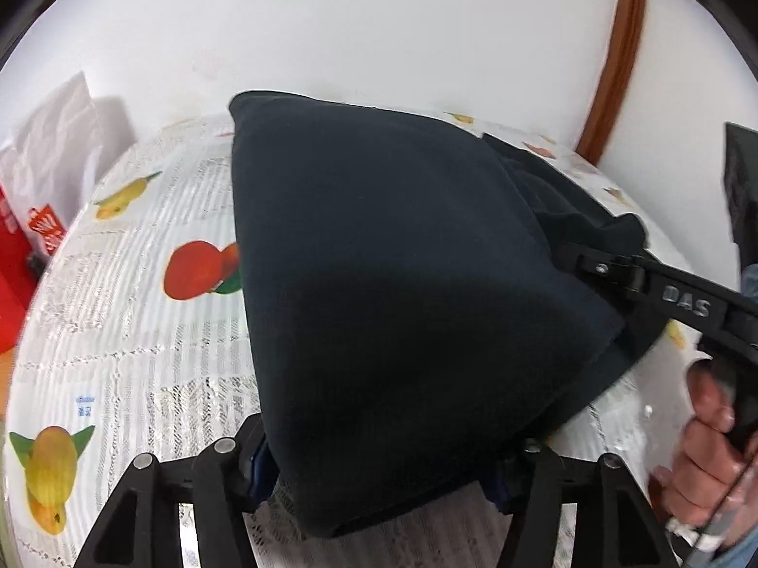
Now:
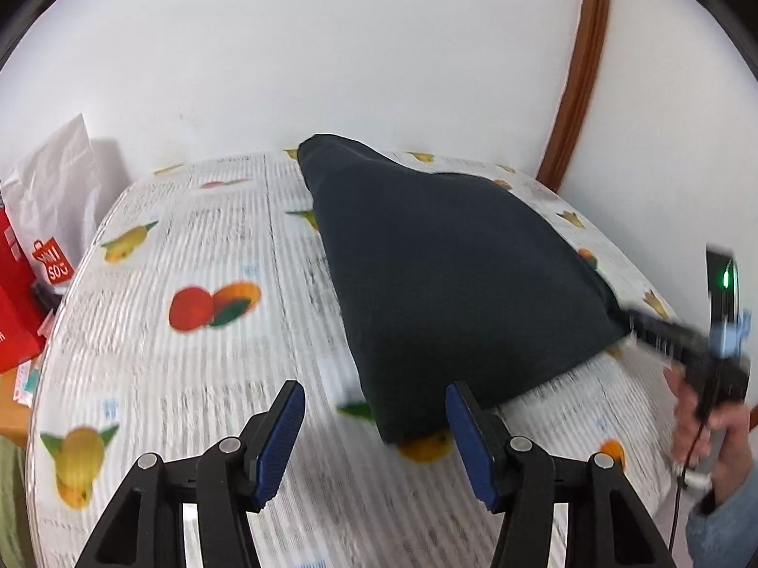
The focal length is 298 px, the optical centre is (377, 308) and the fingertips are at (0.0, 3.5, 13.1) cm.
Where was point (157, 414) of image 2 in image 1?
[141, 414]
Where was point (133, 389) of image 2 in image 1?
[112, 378]
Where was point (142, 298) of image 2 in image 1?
[133, 259]
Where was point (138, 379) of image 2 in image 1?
[119, 365]
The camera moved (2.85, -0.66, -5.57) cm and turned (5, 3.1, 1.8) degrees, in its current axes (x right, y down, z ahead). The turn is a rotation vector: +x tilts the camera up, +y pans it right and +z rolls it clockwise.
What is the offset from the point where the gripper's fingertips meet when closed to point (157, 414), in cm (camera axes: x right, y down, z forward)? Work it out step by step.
Match in image 1: (141, 414)
Lens distortion: too large to triangulate
Depth by eye ≈ 14.5 cm
Right of the camera ≈ -14.3 cm
Down from the camera ≈ 6.9 cm
From the fingertips = (right, down, depth) - fingertips = (-14.3, 6.9, 14.5) - (0.0, 3.5, 13.1) = (-14.3, 3.4, 1.4) cm
Would the fingertips close on that exact spot? no
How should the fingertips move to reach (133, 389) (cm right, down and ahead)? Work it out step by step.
Match in image 1: (112, 378)
Lens distortion: large, but it has little effect on this depth
With the camera's turn undone = (112, 378) rotated by (-5, -3.1, -1.8) degrees = (77, 420)
Shift in x = 77 - 133 = -56 px
Pixels from centre = 77 - 377 = -300 px
Depth = (focal length · move right - pixels from centre · move ahead) / shift = (298 · 2.85 - (-300) · (-5.57)) / (-56) = (849.3 - 1671) / (-56) = -821.7 / (-56) = 14.7 cm
Right of the camera ≈ -16.7 cm
Down from the camera ≈ 5.5 cm
From the fingertips = (right, down, depth) - fingertips = (-16.7, 5.5, 14.7) - (0.0, 3.5, 13.1) = (-16.7, 2.0, 1.6) cm
Would the fingertips close on that exact spot? no
